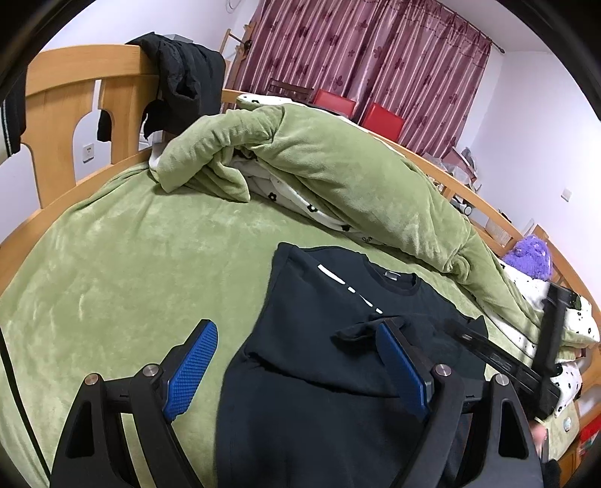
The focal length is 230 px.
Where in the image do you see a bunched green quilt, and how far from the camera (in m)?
(338, 169), 0.480 m

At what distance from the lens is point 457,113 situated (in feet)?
5.14

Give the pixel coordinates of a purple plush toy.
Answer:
(530, 258)

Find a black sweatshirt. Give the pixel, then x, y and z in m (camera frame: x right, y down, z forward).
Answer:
[319,338], at (0.034, 0.111, 0.325)

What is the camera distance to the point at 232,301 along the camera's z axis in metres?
0.34

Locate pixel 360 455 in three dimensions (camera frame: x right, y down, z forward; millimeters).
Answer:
(79, 239, 203)

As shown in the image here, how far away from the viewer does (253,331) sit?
29.4 centimetres

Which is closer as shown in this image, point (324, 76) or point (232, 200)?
point (232, 200)

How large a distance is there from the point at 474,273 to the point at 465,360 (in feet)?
1.19

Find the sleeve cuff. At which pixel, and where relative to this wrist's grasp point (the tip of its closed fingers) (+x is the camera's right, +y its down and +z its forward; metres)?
(353,336), offset (0.084, 0.075, 0.192)

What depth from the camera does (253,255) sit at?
43.5 cm

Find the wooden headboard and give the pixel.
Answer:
(75, 101)

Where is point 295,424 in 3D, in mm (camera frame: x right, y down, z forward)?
(-2, 183, 214)

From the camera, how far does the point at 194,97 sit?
0.41 meters

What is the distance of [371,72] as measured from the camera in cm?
147.0

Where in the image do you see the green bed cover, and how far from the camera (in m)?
[131,262], 0.323 m

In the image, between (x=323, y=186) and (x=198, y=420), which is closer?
(x=198, y=420)

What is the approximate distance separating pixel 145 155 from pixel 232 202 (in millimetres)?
358

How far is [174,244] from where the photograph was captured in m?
0.39

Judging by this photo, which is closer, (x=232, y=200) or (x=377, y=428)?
(x=377, y=428)

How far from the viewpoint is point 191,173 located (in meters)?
0.48

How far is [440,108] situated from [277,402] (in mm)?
2616

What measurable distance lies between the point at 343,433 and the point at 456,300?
0.54 m
